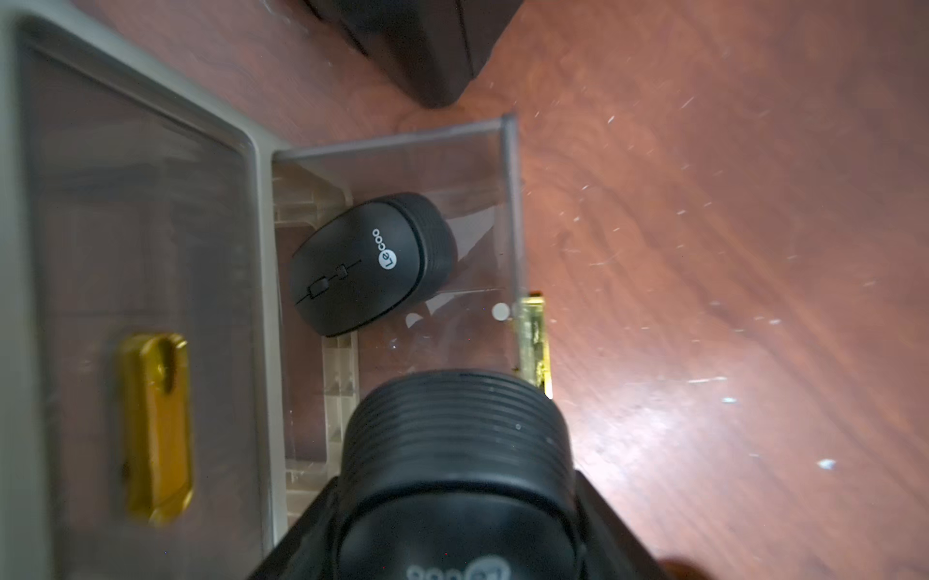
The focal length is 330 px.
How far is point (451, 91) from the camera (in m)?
0.188
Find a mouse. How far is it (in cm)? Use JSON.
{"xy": [379, 258], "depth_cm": 17.3}
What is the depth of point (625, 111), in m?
0.194
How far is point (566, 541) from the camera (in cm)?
6.9
